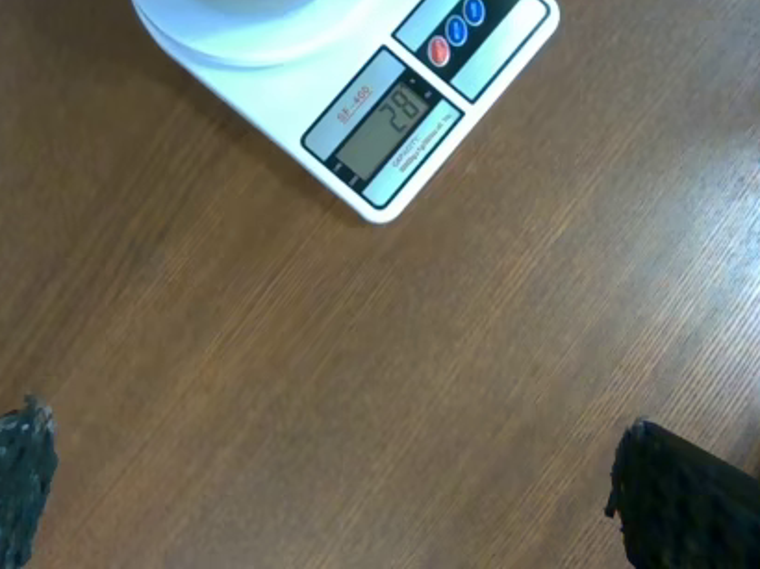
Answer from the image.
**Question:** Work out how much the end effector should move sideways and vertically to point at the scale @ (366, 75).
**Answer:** 0.011 metres right / 0.010 metres up

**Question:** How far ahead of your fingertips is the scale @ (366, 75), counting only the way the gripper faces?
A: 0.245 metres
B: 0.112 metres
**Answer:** A: 0.245 metres

